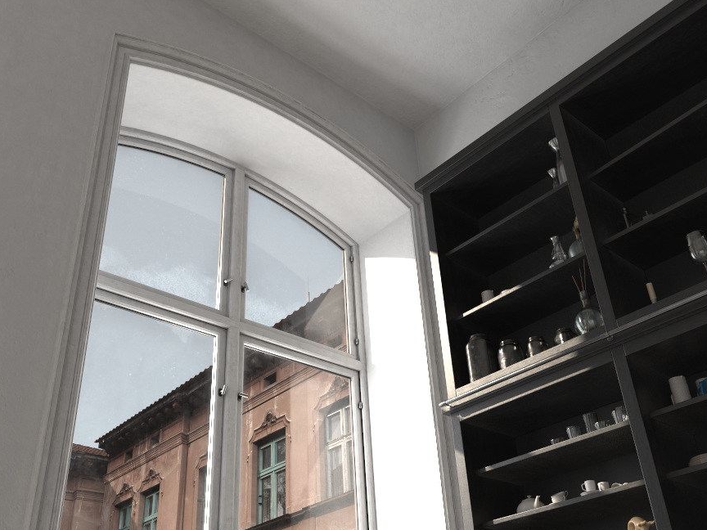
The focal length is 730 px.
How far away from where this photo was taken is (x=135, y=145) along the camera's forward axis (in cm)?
377

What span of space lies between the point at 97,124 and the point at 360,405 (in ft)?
6.61

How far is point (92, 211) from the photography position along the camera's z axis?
2.79 m

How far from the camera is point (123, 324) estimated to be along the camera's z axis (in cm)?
326

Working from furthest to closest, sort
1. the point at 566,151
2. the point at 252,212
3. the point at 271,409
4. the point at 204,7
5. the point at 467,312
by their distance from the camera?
the point at 252,212 → the point at 204,7 → the point at 271,409 → the point at 467,312 → the point at 566,151

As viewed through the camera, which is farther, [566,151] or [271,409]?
[271,409]

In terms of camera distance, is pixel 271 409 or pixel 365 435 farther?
pixel 365 435

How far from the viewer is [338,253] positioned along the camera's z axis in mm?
4514

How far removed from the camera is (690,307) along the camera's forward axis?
248cm

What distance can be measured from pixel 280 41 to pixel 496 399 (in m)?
2.36

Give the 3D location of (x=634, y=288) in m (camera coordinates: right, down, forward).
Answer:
(1.15, 0.10, 2.97)

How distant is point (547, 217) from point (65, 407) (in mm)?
2219

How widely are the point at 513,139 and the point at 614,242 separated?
2.65ft

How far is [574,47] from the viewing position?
12.9 feet

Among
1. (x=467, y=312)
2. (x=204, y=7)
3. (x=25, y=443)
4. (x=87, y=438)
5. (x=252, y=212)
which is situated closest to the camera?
(x=25, y=443)

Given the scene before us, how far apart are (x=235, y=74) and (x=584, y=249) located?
1.93 metres

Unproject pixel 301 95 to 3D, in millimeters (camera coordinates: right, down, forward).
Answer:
(-291, -948, 4093)

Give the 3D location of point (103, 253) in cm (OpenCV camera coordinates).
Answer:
(-116, -5, 336)

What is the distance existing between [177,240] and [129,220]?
0.27 metres

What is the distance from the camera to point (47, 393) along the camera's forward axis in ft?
7.71

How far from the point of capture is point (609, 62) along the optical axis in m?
3.16

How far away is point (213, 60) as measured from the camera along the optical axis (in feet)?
11.9

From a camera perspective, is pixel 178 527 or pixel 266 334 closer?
pixel 178 527
